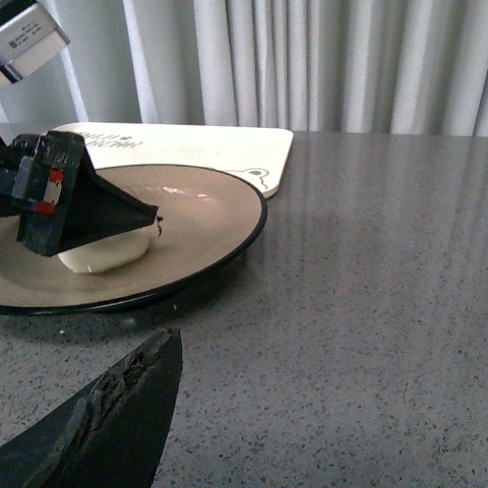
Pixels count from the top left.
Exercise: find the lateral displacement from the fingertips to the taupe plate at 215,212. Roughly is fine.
From here, 9 cm left.
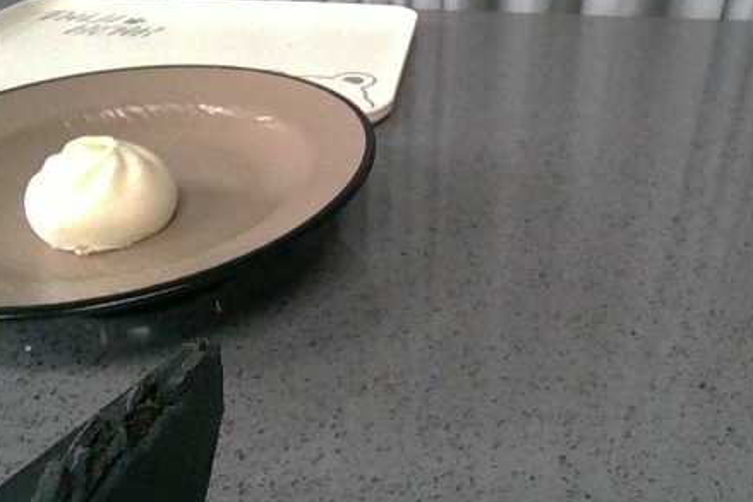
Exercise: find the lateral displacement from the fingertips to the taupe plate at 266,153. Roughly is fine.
From here, 9 cm left.
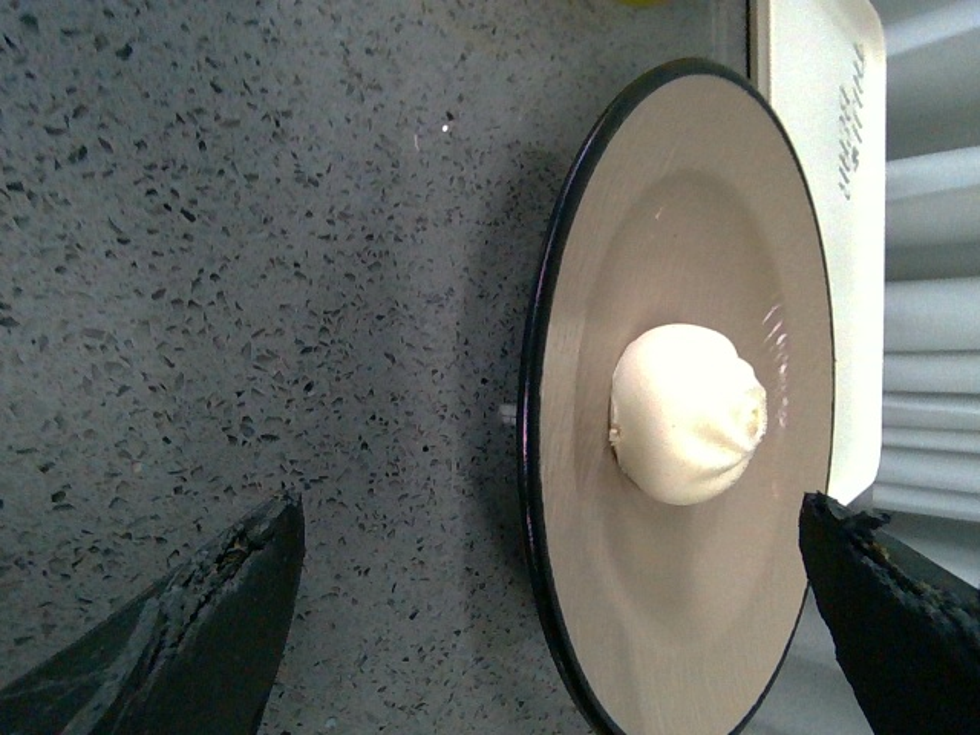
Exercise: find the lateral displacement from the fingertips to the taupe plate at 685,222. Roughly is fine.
From here, 6 cm right.
